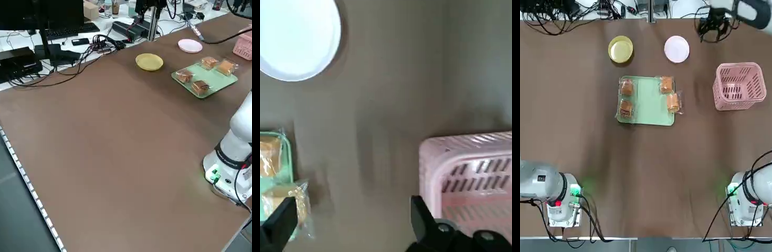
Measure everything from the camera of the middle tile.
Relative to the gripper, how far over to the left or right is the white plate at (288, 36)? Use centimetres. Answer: left 13.8 cm
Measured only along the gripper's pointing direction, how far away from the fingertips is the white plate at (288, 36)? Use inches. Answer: about 9.6 in
